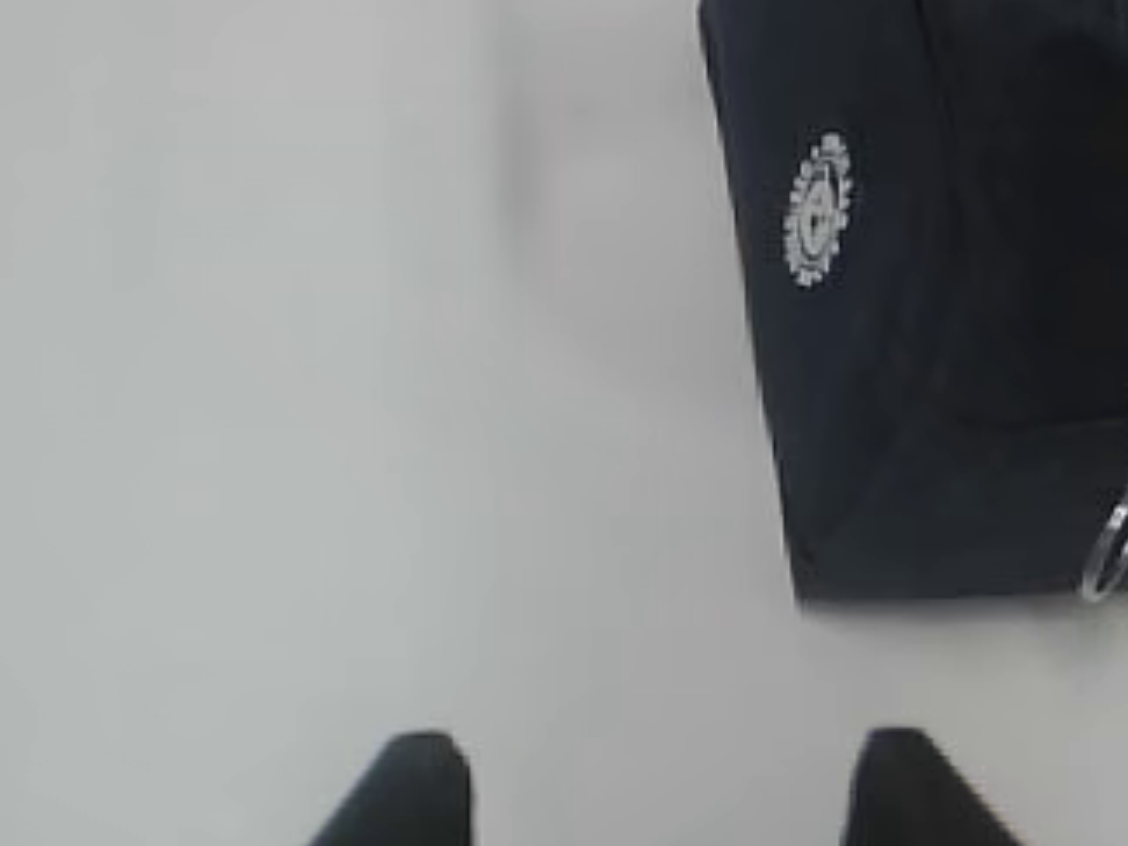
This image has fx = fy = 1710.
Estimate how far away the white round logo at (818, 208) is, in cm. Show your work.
Real size ≈ 3.6 cm
Endpoints: (800, 283), (837, 137)
Size in the image = √((837 − 800)² + (283 − 137)²) = 151 px
Depth = focal length × real size ÷ size in the image = 1710 × 3.6 ÷ 151 = 40.8 cm
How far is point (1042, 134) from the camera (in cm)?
29.0
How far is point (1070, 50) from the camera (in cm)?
28.2
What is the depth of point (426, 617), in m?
0.408
